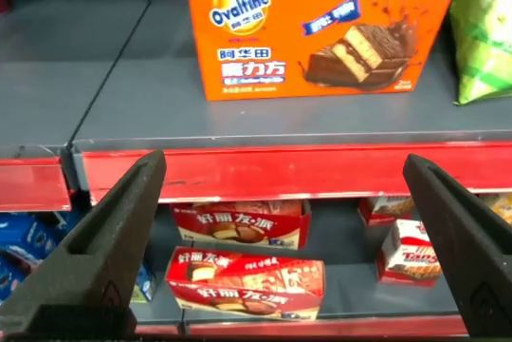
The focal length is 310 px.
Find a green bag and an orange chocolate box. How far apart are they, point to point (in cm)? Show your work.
Green bag: at (511, 32), depth ≈ 23.9 cm
Orange chocolate box: at (233, 283), depth ≈ 47.7 cm
Gap in the image plane ≈ 37.1 cm
Depth gap = 47.7 - 23.9 = 23.8 cm
Total distance = √(gap in the image plane² + depth gap²) = √(37.1² + 23.8²) = 44.1 cm
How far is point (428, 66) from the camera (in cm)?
29.7
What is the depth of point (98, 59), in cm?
30.9
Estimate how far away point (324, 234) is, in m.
0.64
